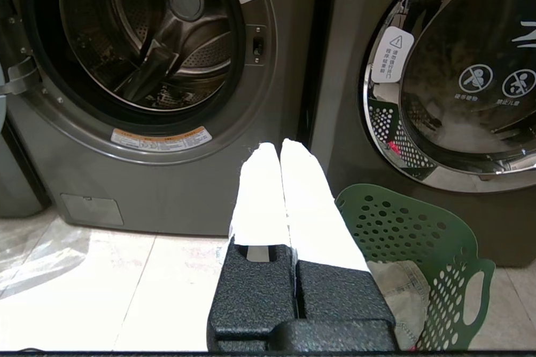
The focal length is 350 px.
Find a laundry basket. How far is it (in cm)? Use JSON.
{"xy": [414, 246], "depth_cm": 80.1}
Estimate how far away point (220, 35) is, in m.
1.163
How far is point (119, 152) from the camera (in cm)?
85.7
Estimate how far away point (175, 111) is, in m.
0.875
